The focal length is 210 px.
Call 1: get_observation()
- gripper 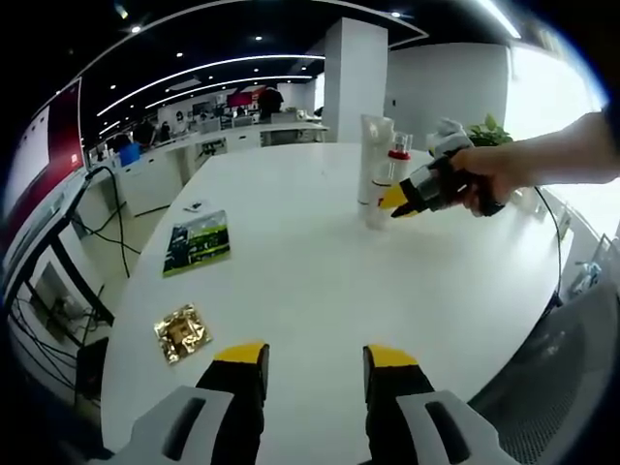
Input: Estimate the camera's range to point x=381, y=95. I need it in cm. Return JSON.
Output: {"estimate_cm": 207.9}
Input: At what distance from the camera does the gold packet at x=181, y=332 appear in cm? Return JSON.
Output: {"estimate_cm": 18.2}
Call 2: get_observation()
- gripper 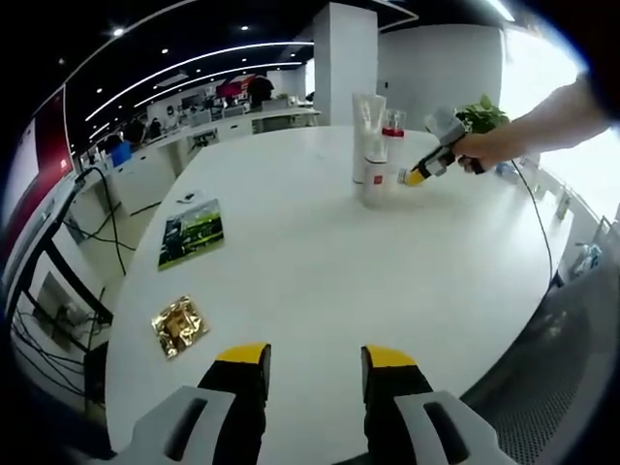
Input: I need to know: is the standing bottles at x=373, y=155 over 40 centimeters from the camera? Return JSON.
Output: {"estimate": false}
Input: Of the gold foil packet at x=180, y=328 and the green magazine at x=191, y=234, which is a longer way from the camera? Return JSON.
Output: {"estimate": "green magazine"}
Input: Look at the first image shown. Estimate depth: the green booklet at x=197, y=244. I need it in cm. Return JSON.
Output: {"estimate_cm": 30.3}
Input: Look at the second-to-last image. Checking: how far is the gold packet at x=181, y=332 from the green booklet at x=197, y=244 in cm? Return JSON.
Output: {"estimate_cm": 16.7}
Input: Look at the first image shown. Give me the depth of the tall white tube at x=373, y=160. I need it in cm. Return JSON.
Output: {"estimate_cm": 29.2}
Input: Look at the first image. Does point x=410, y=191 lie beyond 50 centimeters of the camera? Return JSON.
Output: {"estimate": false}
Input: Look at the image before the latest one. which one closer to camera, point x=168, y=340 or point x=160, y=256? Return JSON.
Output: {"estimate": "point x=168, y=340"}
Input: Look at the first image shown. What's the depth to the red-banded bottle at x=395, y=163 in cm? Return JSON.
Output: {"estimate_cm": 30.5}
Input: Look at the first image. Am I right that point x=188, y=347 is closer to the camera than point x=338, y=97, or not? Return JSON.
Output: {"estimate": true}
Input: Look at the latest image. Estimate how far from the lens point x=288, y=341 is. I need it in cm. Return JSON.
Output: {"estimate_cm": 17.6}
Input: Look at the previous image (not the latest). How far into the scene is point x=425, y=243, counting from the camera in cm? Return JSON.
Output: {"estimate_cm": 32.0}
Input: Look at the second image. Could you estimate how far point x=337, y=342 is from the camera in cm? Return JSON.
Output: {"estimate_cm": 17.5}
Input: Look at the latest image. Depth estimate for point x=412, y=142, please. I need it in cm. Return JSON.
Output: {"estimate_cm": 76.4}
